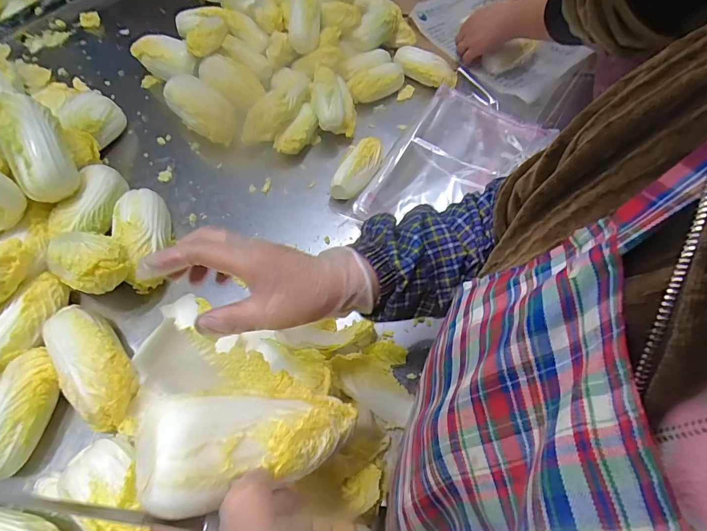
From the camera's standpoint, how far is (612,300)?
16.4 centimetres

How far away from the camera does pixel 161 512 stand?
0.21m

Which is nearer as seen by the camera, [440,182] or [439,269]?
[439,269]

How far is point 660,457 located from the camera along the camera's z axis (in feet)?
0.48

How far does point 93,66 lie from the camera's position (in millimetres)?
808

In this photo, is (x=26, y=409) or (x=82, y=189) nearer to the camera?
(x=26, y=409)

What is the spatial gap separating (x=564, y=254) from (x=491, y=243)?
155mm

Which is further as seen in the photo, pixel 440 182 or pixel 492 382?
pixel 440 182

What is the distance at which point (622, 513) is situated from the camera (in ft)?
0.43

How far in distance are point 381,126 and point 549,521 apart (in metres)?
0.69

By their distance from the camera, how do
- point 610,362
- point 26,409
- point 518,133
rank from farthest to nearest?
1. point 518,133
2. point 26,409
3. point 610,362

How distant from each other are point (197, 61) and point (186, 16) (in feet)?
0.62

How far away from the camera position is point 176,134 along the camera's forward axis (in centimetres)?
74.5

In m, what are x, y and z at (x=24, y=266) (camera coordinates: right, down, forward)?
(-0.403, 0.002, 0.489)

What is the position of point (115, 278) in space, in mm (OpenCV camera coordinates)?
(-289, 16, 483)

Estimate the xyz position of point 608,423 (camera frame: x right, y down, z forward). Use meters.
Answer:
(0.095, 0.059, 0.144)

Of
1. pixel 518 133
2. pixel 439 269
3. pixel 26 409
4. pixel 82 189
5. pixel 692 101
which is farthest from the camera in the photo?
pixel 518 133

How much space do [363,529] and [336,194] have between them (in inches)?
17.53

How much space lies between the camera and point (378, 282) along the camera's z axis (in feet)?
1.07

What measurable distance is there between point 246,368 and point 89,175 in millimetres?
454

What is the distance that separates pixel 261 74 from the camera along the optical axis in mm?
735

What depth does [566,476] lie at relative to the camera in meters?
0.15

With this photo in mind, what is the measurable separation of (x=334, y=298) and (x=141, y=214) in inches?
14.76
